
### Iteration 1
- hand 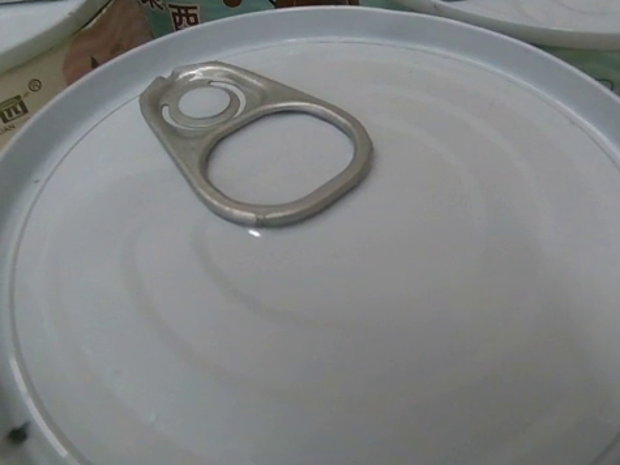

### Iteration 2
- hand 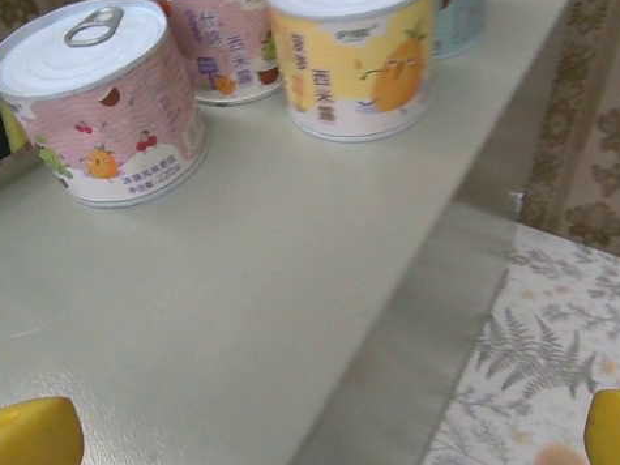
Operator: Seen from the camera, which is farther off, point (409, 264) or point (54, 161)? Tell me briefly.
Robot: My answer is point (54, 161).
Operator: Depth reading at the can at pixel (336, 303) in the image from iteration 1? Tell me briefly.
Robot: Close to 4.6 centimetres.
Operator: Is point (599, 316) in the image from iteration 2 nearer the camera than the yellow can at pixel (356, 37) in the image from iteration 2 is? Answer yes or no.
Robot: No.
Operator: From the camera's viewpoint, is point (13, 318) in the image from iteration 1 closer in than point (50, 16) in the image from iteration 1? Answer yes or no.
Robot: Yes.
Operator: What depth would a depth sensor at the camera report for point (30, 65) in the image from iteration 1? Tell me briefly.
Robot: Point (30, 65) in the image from iteration 1 sits about 7.7 centimetres away.
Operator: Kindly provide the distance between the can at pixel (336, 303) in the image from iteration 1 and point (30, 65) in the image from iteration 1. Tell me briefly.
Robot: ~6.2 centimetres
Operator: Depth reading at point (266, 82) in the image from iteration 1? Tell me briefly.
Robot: It's 6.6 centimetres away.
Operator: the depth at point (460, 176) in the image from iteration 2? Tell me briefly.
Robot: Depth: 21.6 centimetres.
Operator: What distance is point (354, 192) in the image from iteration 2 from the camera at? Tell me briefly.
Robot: That's 21.8 centimetres.
